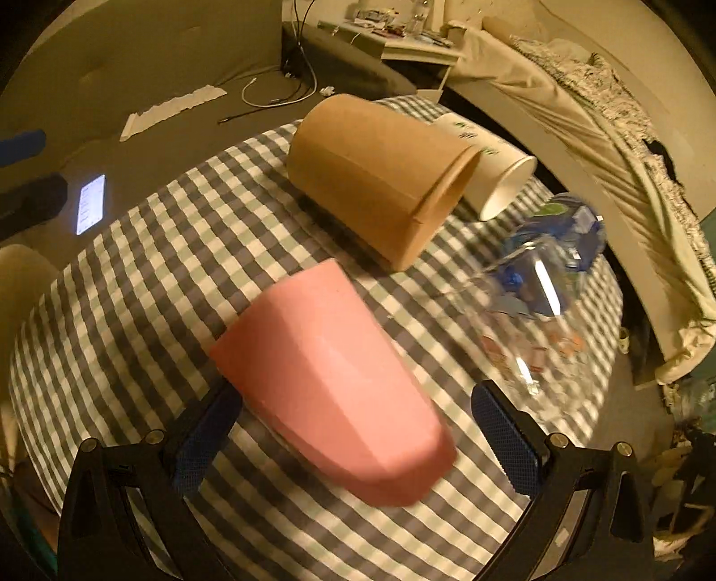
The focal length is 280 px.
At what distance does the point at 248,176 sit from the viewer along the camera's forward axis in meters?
0.179

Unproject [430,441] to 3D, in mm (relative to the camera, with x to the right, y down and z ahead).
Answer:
(27, 53, 90)

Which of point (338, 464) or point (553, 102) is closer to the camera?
point (338, 464)

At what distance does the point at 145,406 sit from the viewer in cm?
11.0

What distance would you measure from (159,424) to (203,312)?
0.230 ft

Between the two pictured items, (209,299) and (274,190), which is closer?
(209,299)

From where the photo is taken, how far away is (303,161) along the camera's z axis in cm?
13.4

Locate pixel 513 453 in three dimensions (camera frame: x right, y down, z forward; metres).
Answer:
(0.052, 0.052, 0.071)

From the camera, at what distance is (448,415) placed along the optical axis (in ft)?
0.471

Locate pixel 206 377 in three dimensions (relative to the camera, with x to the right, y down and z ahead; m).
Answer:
(-0.081, 0.041, 0.126)

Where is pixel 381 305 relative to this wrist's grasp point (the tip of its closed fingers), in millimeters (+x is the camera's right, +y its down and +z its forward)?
(13, -33, 32)

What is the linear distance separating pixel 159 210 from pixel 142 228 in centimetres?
1.9

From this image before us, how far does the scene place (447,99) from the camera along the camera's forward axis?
1.071 metres

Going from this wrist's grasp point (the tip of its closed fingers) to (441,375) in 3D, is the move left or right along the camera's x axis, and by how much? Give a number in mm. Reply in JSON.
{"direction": "right", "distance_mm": 48}

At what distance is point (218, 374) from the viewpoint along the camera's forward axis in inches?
5.05

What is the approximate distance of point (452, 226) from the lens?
0.653 ft

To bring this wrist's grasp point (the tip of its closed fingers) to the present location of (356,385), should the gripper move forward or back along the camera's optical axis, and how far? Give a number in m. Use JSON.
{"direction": "back", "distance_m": 0.044}

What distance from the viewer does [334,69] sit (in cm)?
53.6

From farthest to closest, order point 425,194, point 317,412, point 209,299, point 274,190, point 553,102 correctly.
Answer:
point 553,102
point 274,190
point 209,299
point 425,194
point 317,412

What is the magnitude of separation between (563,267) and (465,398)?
0.314ft

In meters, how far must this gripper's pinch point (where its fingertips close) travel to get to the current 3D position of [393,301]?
0.054

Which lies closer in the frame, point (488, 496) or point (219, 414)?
point (219, 414)

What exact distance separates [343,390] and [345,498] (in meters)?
0.081

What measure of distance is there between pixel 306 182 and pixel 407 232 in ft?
0.223

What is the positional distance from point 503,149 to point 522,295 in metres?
0.122

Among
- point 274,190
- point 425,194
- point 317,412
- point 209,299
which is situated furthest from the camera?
point 274,190

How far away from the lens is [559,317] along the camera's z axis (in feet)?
0.369
